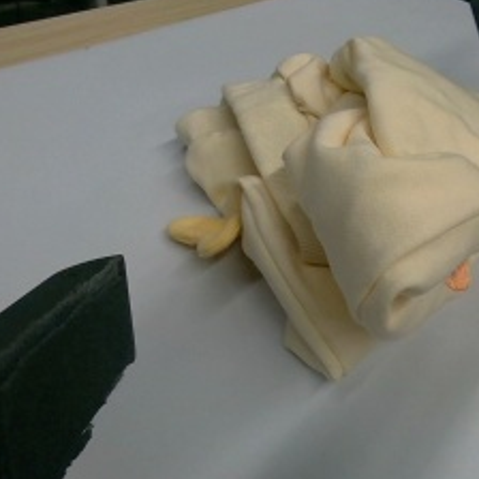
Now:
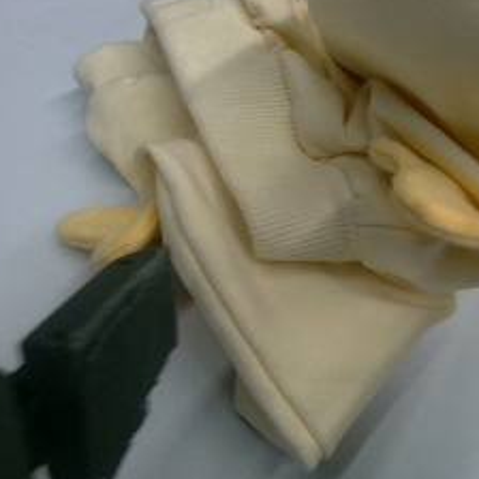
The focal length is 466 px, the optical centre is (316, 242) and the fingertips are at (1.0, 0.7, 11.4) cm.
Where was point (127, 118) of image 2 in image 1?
[215, 159]
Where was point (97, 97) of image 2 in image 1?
[195, 144]
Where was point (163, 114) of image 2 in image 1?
[237, 157]
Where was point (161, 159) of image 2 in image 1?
[247, 188]
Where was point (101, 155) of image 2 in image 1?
[195, 183]
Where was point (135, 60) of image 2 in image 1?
[219, 121]
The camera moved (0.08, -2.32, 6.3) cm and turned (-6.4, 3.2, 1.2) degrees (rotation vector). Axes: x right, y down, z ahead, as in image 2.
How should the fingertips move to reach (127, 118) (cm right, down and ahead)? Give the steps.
In image 1: (215, 159)
Lens distortion: small
With the camera's turn undone = (215, 159) rotated by (6.4, -3.2, -1.2) degrees = (182, 105)
Parallax in x = 182 - 127 = 55 px
Pixels from centre = 182 - 316 = -134 px
Depth = (focal length * move right - pixels from centre * move ahead) / parallax = (466 * 0.08 - (-134) * 6.3) / 55 = (37.28 - (-844.2)) / 55 = 881.48 / 55 = 16.0 cm
Right of the camera = (x - centre x) * depth / focal length = (127 - 316) * 16.0 / 466 = -6.5 cm
Down from the camera = (y - centre y) * depth / focal length = (118 - 242) * 16.0 / 466 = -4.3 cm
From the fingertips = (right, down, depth) - fingertips = (-6.5, -4.3, 16.0) - (1.0, 0.7, 11.4) = (-7.5, -5.0, 4.6) cm
Between the fingers? no
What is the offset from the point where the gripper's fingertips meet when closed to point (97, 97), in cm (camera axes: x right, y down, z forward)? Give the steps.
In image 1: (195, 144)
Lens distortion: small
With the camera's turn undone = (195, 144) rotated by (6.4, -3.2, -1.2) degrees = (160, 89)
Parallax in x = 160 - 97 = 63 px
Pixels from centre = 160 - 316 = -156 px
Depth = (focal length * move right - pixels from centre * move ahead) / parallax = (466 * 0.08 - (-156) * 6.3) / 63 = (37.28 - (-982.8)) / 63 = 1020.08 / 63 = 16.2 cm
Right of the camera = (x - centre x) * depth / focal length = (97 - 316) * 16.2 / 466 = -7.6 cm
Down from the camera = (y - centre y) * depth / focal length = (97 - 242) * 16.2 / 466 = -5.0 cm
From the fingertips = (right, down, depth) - fingertips = (-7.6, -5.0, 16.2) - (1.0, 0.7, 11.4) = (-8.6, -5.7, 4.8) cm
Between the fingers? no
